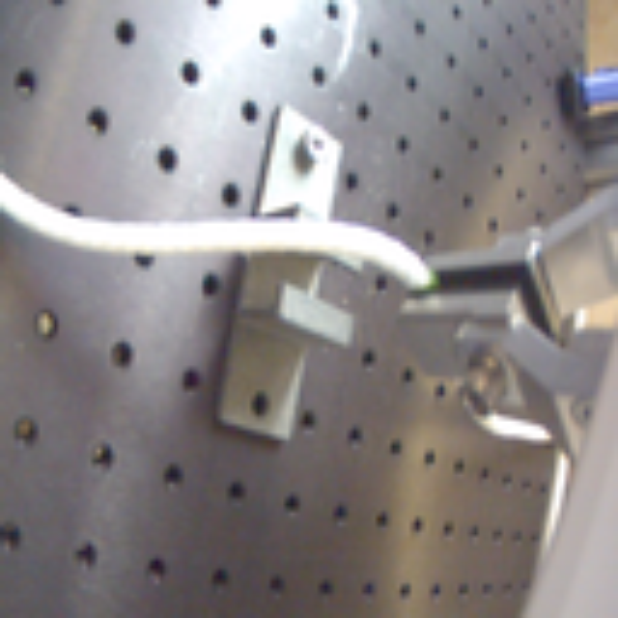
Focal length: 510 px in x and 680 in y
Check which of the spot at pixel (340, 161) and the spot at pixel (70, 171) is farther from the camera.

The spot at pixel (340, 161).

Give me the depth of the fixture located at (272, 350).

Approx. 18.0 centimeters.

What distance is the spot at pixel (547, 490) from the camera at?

Approx. 32.2 centimeters.

